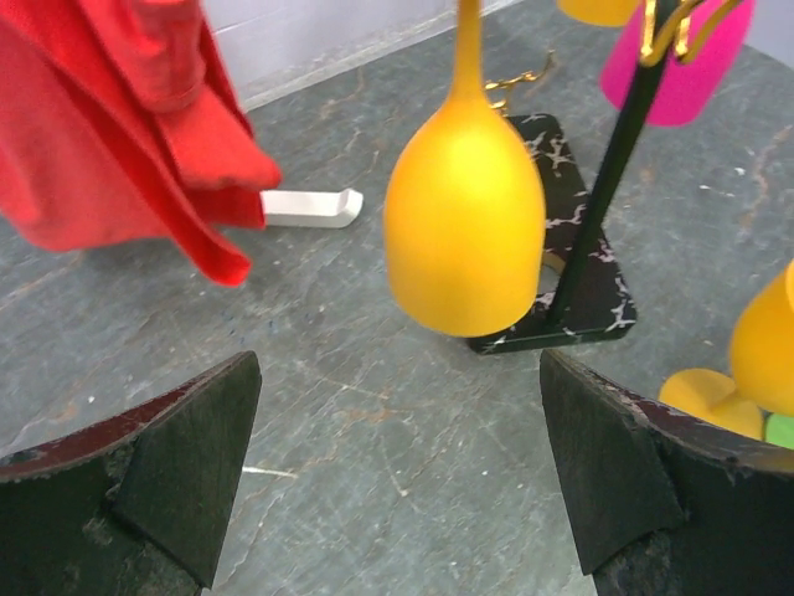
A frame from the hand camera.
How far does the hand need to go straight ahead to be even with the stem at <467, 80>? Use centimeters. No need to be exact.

The stem at <467, 80> is 9 cm ahead.

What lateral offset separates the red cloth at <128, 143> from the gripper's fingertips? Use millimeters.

136 mm left, more or less.

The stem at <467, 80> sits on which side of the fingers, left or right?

The stem at <467, 80>? right.

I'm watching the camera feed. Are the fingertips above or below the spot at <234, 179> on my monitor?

In the 2D image, the fingertips are below the spot at <234, 179>.

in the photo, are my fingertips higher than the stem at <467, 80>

No.

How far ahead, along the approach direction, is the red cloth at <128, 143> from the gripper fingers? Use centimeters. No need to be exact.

That'd be 13 cm.

